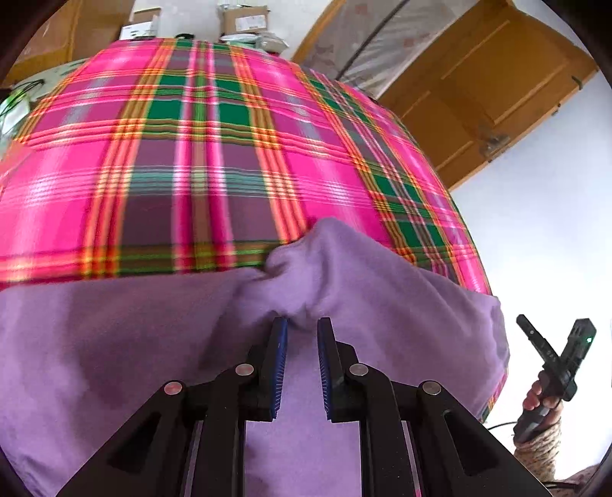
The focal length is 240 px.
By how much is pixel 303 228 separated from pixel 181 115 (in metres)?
0.170

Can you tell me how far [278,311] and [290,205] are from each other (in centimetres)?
10.1

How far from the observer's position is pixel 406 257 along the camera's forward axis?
248 millimetres

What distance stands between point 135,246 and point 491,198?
5.007ft

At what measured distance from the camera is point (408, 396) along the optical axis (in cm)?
6.8

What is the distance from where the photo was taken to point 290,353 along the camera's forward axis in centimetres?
12.7

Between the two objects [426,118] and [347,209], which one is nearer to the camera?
[347,209]

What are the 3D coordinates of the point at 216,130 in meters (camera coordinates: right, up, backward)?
(-0.085, 0.128, -0.192)

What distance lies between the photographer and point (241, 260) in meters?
0.154

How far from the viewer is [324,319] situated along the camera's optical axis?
4.71 inches

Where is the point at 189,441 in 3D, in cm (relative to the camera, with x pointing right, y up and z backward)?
(-3.7, -5.8, -5.4)

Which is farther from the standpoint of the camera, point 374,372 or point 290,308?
point 290,308

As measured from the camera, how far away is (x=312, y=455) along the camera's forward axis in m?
0.103

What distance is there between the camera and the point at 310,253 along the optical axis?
160 mm

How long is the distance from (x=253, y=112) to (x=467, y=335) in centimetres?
35.7

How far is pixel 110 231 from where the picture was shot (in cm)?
11.4

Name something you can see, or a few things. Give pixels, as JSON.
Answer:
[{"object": "panelled wooden door", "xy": [493, 80]}]

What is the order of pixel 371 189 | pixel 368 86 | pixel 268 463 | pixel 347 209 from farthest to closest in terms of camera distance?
pixel 368 86 → pixel 371 189 → pixel 347 209 → pixel 268 463
